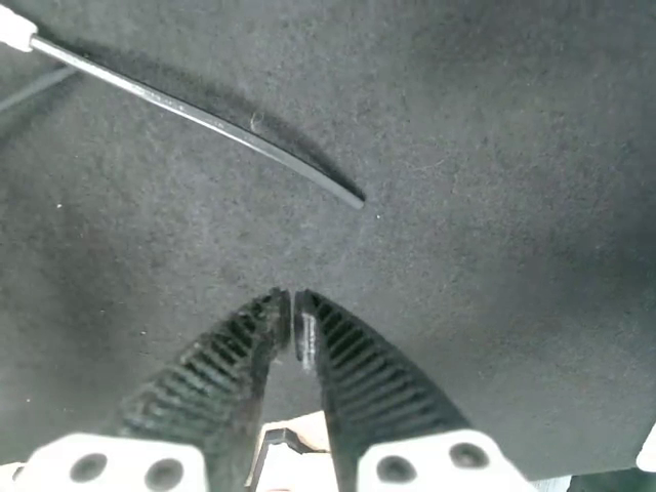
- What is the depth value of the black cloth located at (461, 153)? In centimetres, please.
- 17.2cm
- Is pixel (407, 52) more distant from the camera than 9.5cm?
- yes
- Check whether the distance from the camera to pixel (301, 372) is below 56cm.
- yes
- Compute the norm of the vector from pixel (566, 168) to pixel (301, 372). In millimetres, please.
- 151mm
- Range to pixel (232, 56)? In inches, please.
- 6.2in
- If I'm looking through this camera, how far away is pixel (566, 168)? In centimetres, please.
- 17.4cm
